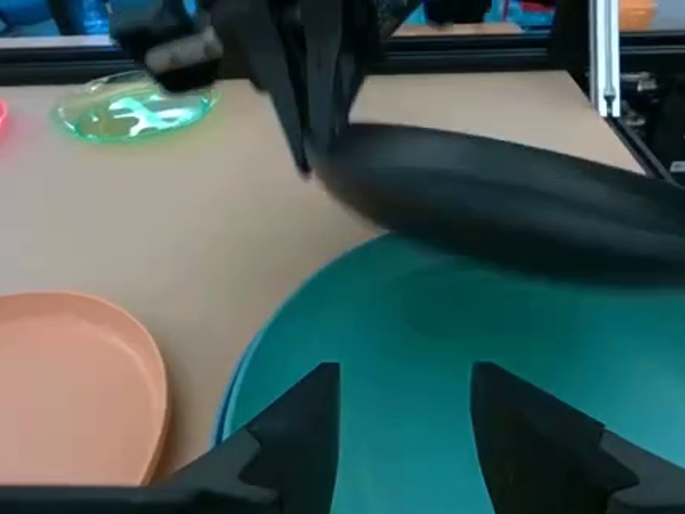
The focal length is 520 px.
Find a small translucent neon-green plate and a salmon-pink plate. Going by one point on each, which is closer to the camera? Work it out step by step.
Small translucent neon-green plate: at (118, 110), depth ≈ 48.8 cm
Salmon-pink plate: at (5, 393), depth ≈ 25.7 cm
Compare the depths: 25.7 < 48.8
Answer: salmon-pink plate
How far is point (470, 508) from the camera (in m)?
0.203
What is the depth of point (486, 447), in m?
0.095
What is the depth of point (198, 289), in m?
0.308
